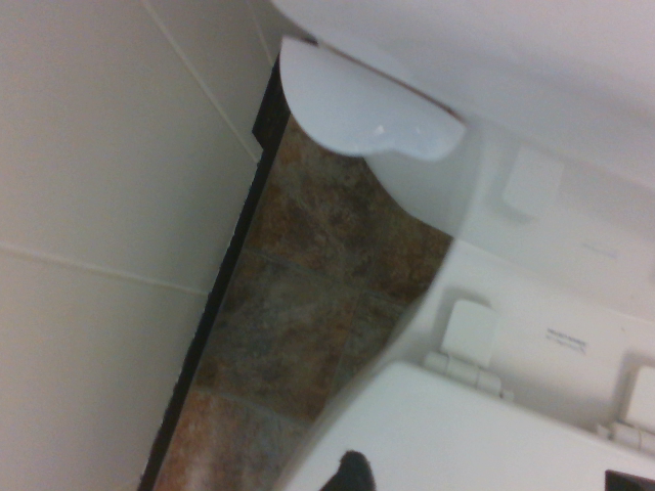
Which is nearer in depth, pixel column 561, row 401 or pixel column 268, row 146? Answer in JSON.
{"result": "pixel column 561, row 401"}
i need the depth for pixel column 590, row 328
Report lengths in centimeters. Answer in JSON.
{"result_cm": 50.6}
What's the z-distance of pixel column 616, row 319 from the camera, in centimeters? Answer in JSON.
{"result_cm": 50.6}
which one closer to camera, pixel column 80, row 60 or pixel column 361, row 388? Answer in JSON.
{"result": "pixel column 80, row 60"}
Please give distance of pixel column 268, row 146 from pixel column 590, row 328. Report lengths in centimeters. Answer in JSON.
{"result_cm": 49.6}
